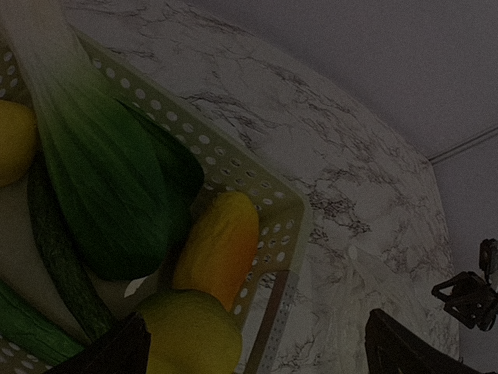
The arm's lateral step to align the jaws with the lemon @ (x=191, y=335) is 34 millimeters to the left.
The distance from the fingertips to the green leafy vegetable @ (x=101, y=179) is 120 millimeters.
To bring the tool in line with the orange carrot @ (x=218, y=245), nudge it left.
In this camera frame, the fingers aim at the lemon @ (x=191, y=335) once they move down.
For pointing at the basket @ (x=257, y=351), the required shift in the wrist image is down.
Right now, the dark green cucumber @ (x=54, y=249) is 146 millimeters from the gripper tips.
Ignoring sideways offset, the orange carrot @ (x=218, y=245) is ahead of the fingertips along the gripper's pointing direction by 88 millimeters.
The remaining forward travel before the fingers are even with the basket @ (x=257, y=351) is 30 millimeters.
